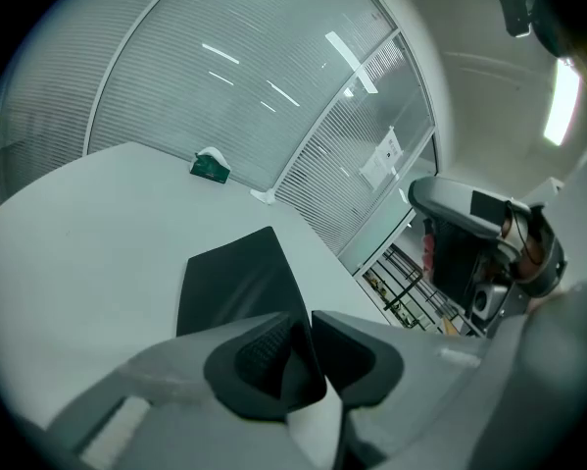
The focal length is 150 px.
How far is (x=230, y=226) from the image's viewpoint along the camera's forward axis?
0.378 metres

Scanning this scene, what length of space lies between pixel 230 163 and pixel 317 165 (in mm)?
520

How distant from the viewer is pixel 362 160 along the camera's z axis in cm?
98.4

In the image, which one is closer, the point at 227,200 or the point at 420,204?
the point at 420,204

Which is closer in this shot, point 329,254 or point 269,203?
point 329,254

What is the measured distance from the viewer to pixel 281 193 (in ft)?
3.003

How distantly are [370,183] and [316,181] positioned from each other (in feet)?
1.878

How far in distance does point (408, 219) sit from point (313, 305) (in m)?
2.298

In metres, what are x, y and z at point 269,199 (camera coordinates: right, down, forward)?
(-0.114, -0.171, 0.699)

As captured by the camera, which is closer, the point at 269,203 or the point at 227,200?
the point at 227,200

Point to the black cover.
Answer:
[235,281]

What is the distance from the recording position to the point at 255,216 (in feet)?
1.697

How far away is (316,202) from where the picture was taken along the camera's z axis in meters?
1.068

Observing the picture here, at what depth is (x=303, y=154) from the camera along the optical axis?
808 millimetres

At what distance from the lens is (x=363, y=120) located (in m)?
0.785

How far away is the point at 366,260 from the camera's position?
6.941ft

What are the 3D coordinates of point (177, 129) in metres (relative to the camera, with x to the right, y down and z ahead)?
(-0.528, -0.483, 0.485)

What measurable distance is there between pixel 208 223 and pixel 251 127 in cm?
58.4
